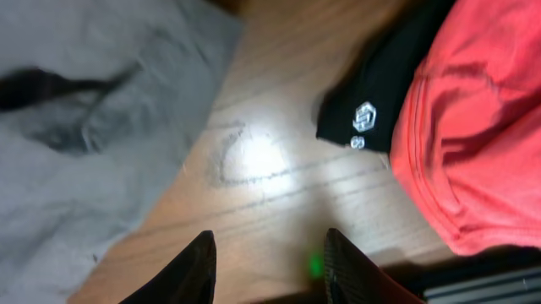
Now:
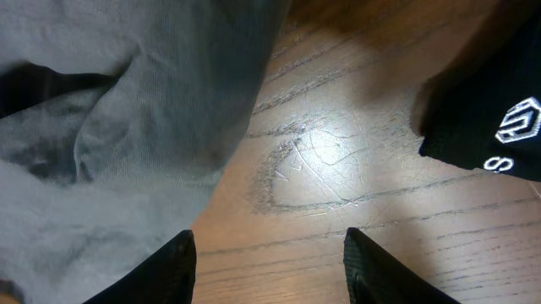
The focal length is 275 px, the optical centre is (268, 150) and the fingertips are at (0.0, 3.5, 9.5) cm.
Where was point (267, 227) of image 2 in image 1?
[218, 199]
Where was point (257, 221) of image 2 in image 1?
[210, 194]
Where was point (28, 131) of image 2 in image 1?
[45, 119]
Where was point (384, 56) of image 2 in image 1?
[293, 77]
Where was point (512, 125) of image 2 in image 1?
[362, 120]
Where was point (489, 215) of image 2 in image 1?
[361, 180]
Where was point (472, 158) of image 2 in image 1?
[343, 140]
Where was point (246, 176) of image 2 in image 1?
[203, 158]
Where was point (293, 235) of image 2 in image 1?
[238, 204]
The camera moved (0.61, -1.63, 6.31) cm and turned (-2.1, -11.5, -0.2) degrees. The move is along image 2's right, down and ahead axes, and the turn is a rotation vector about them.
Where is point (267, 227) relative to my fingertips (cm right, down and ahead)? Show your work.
Match in image 1: (218, 199)
Lens distortion: small
Corrected for the turn = (218, 199) rotated by (2.1, 11.5, 0.2) degrees = (274, 188)
Parallax in y = 188 − 227 = -39 px
Pixels from centre = 188 − 150 = 38 px
Depth = (focal length × move down − pixels from centre × move ahead) / parallax = (275 × (-1.63) − 38 × 6.31) / (-39) = (-448.25 − 239.78) / (-39) = -688.03 / (-39) = 17.6 cm
Right of the camera = (x − centre x) × depth / focal length = (267 − 268) × 17.6 / 275 = -0.1 cm
Down from the camera = (y − centre y) × depth / focal length = (227 − 150) × 17.6 / 275 = 4.9 cm
Offset = (right, down, depth) − fingertips = (-0.1, 4.9, 17.6) − (0.0, 3.5, 9.5) = (-0.1, 1.4, 8.1) cm
Between the fingers? no
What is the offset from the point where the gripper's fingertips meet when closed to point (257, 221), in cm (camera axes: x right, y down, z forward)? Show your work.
Match in image 1: (210, 194)
Lens distortion: small
Corrected for the turn = (210, 194) rotated by (2.1, 11.5, 0.2) degrees = (266, 183)
Parallax in y = 183 − 221 = -38 px
Pixels from centre = 183 − 150 = 33 px
Depth = (focal length × move down − pixels from centre × move ahead) / parallax = (275 × (-1.63) − 33 × 6.31) / (-38) = (-448.25 − 208.23) / (-38) = -656.48 / (-38) = 17.3 cm
Right of the camera = (x − centre x) × depth / focal length = (257 − 268) × 17.3 / 275 = -0.7 cm
Down from the camera = (y − centre y) × depth / focal length = (221 − 150) × 17.3 / 275 = 4.5 cm
Offset = (right, down, depth) − fingertips = (-0.7, 4.5, 17.3) − (0.0, 3.5, 9.5) = (-0.7, 1.0, 7.8) cm
Between the fingers? no
